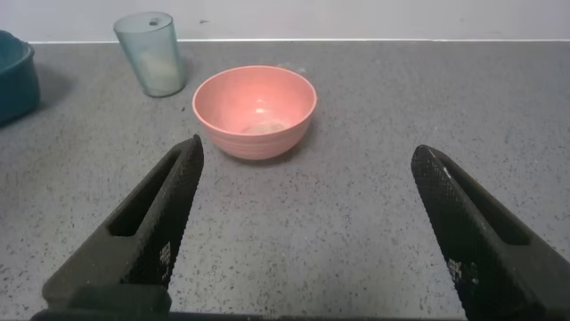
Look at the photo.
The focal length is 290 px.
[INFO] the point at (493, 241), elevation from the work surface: 19.9 cm
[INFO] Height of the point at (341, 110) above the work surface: 0.0 cm
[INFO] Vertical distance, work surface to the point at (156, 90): 1.5 cm
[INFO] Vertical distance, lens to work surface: 26.5 cm
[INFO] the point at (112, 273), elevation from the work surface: 20.4 cm
